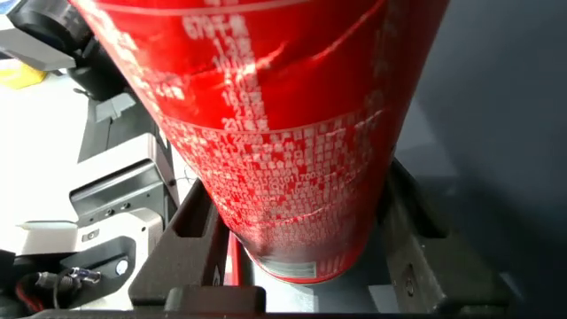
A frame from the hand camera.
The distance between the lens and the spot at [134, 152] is 425 mm.
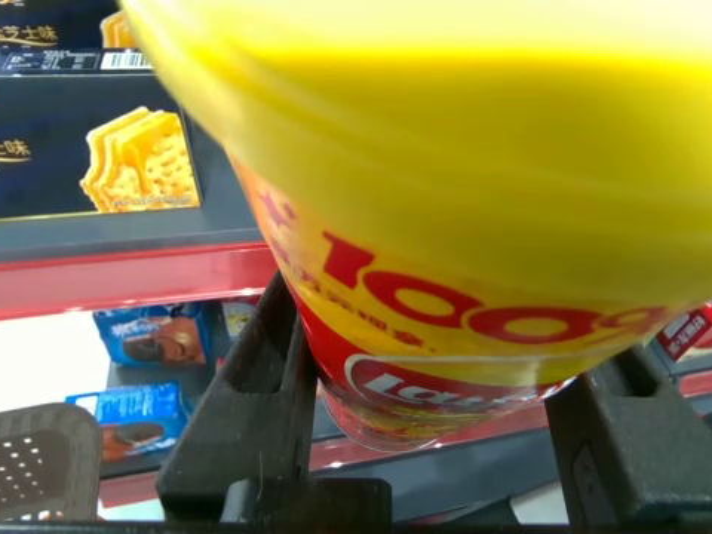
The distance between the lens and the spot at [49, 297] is 327 mm.
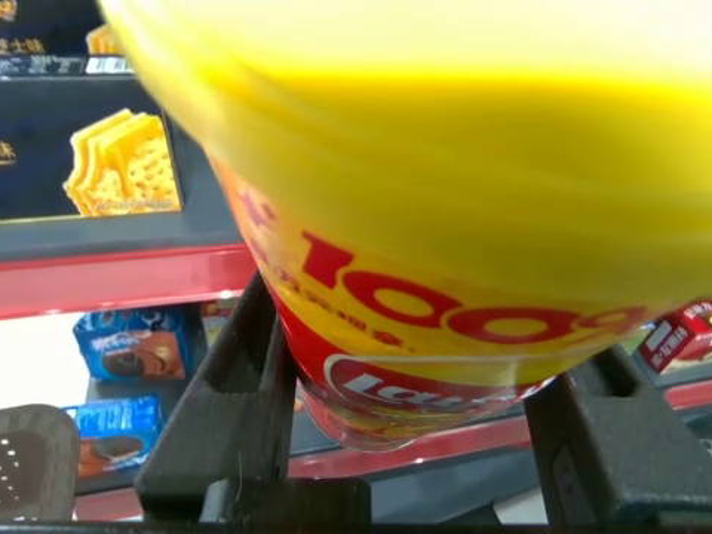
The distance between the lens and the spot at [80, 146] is 302 mm.
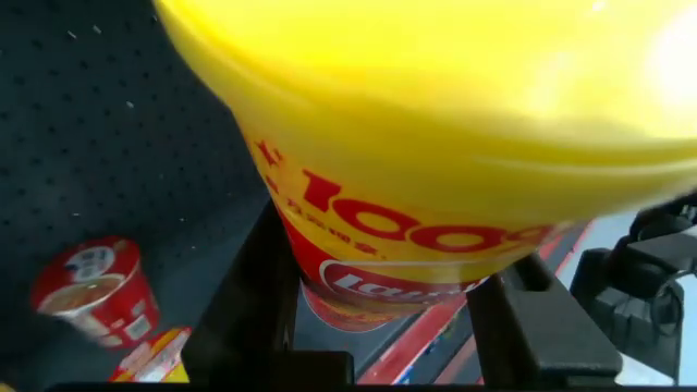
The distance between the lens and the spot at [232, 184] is 521 mm.
